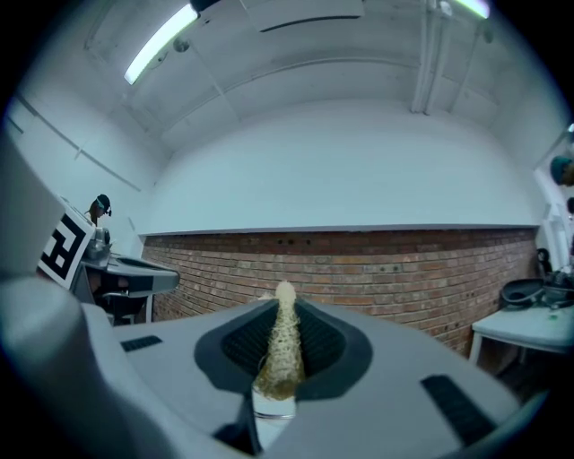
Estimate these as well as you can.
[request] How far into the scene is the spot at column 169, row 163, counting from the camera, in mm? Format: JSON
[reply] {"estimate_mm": 1833}
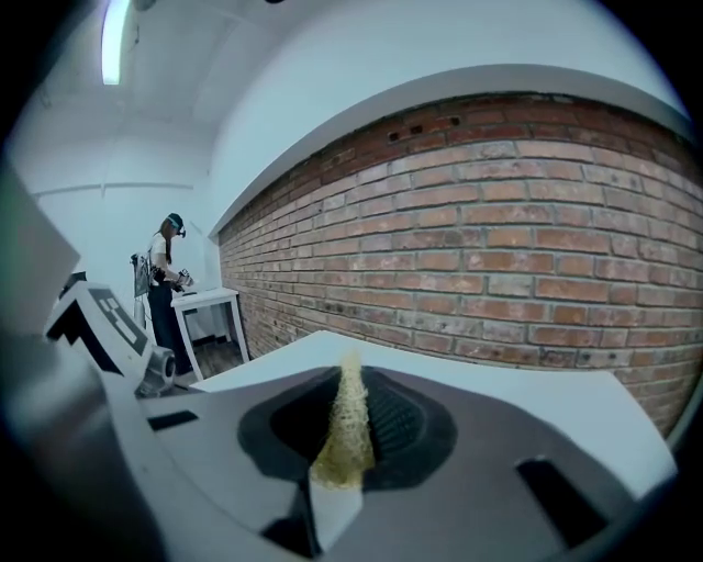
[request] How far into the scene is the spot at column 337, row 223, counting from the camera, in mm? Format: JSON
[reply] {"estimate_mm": 591}
